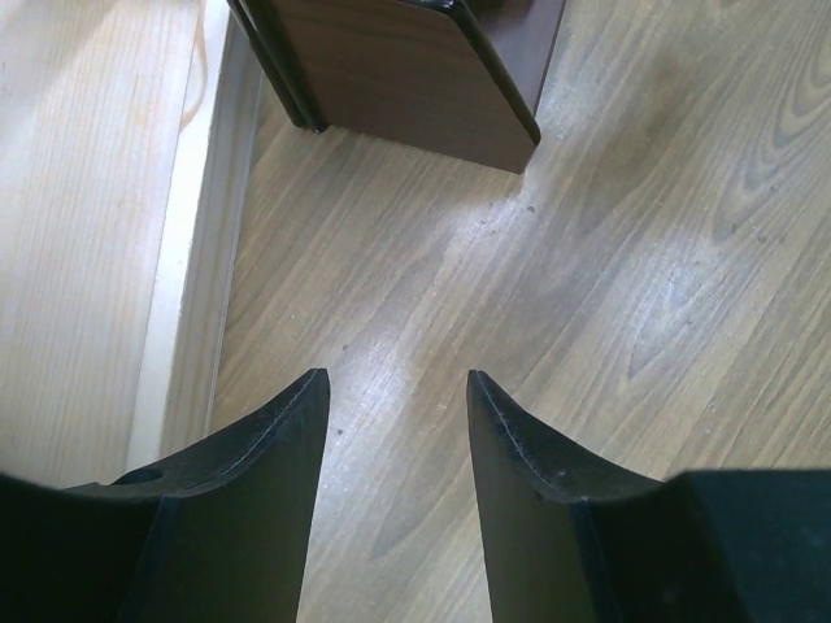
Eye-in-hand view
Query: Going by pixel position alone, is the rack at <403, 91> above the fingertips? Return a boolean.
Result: true
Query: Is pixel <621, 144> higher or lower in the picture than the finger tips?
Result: higher
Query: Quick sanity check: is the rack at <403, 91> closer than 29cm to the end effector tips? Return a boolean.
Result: true
